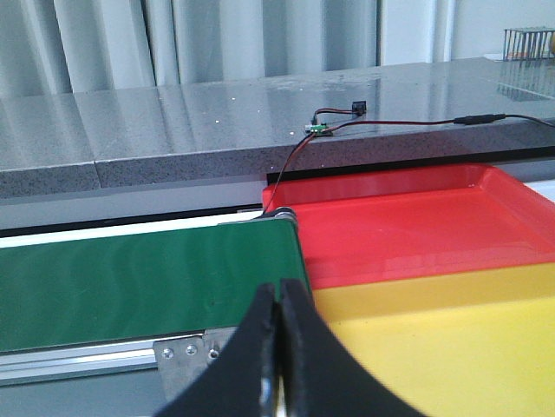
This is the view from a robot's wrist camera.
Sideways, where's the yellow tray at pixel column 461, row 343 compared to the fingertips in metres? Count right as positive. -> 0.146
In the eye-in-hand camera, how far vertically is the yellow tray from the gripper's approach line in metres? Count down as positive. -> 0.161
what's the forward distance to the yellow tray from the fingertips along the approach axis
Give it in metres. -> 0.188
